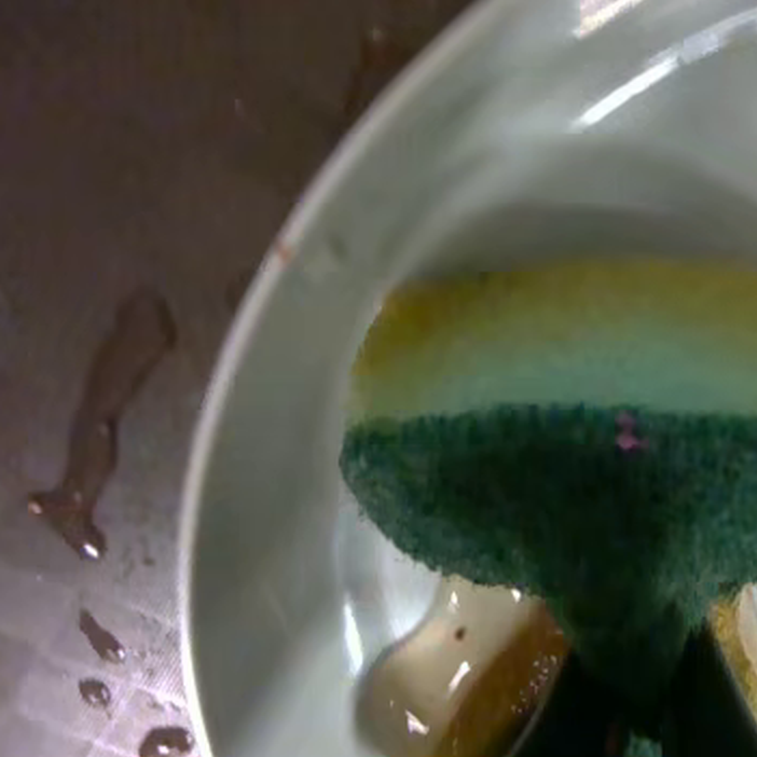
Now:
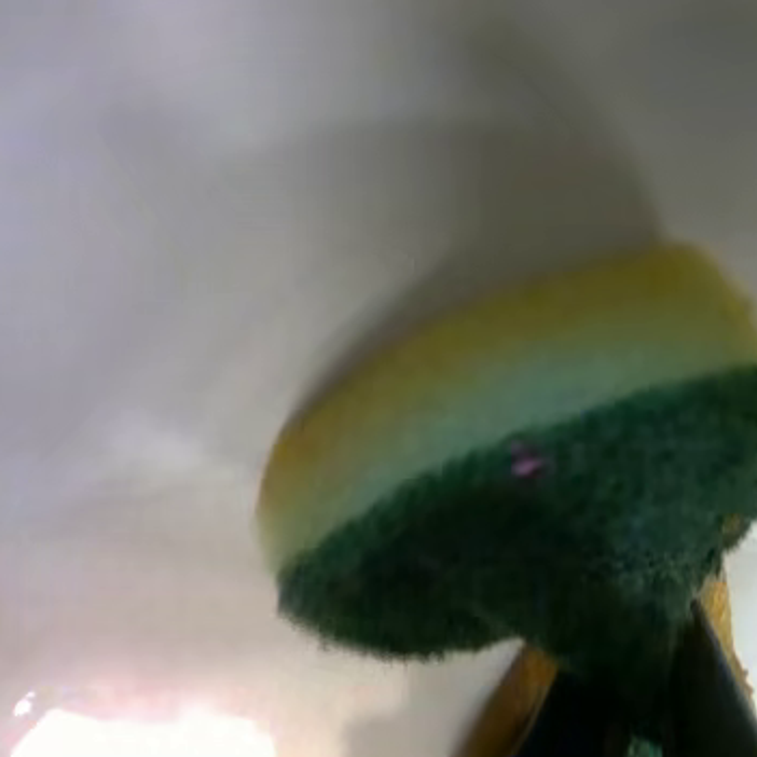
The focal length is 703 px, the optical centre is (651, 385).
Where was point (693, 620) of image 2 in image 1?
on the gripper
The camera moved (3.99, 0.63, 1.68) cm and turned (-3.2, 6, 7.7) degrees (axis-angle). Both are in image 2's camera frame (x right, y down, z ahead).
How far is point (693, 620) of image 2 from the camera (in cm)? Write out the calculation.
In image 1: it moves with the camera, so can't triangulate
Depth ≈ 8.1 cm
